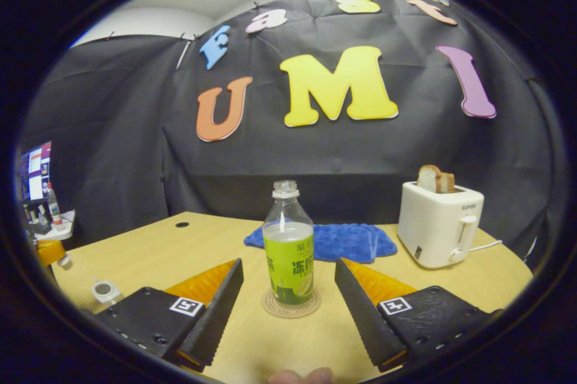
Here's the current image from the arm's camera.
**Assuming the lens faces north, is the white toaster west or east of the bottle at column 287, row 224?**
East

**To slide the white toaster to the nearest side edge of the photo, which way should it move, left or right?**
Right

